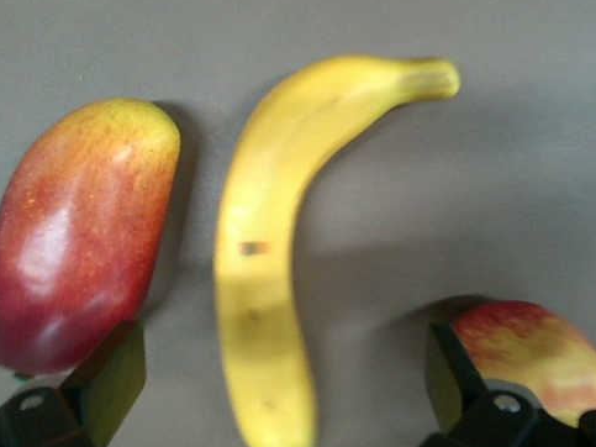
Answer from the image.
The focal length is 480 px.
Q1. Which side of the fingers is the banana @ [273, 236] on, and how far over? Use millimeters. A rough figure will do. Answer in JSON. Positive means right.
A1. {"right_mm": -7}

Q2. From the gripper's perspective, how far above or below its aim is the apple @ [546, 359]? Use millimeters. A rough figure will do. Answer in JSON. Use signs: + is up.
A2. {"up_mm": -8}

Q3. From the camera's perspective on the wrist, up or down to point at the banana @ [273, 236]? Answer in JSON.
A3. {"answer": "up"}

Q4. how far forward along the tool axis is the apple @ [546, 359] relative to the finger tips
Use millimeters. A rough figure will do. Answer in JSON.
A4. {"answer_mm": 7}

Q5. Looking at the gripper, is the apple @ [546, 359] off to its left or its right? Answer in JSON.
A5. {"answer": "right"}

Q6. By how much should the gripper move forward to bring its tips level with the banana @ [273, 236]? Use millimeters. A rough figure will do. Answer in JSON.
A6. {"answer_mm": 32}

